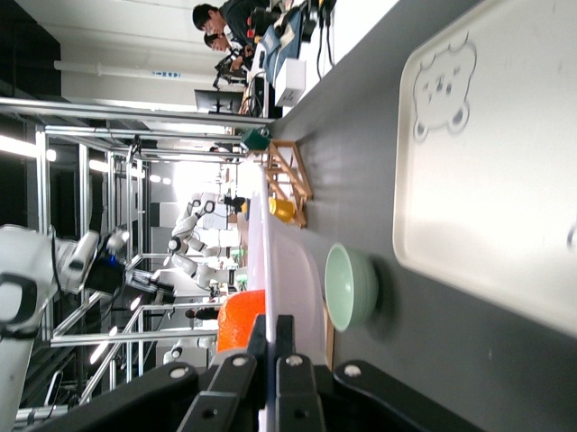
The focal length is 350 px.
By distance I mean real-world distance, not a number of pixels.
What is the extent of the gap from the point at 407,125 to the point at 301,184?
0.510 m

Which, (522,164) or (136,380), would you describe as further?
(522,164)

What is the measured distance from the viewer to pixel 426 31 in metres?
0.429

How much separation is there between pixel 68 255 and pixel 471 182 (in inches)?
27.30

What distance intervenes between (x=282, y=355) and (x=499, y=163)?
0.281 metres

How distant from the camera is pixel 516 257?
0.286 meters

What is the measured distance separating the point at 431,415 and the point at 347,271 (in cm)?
51.2

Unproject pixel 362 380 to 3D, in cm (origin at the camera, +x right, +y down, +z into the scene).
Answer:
(2.2, 5.0, 10.5)

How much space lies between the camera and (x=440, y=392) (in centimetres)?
38.5

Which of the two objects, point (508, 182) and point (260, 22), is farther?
point (260, 22)

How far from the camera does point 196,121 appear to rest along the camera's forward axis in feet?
4.508

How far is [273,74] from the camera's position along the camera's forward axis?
126.7cm

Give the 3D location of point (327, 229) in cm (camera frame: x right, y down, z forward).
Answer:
(8.3, 2.7, 79.6)

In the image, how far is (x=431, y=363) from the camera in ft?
1.320

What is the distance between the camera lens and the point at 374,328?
551 millimetres

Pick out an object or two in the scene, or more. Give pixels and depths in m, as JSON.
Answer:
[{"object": "orange", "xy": [241, 320], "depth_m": 0.203}]

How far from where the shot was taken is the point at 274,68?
1242mm

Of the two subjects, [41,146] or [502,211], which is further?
[41,146]
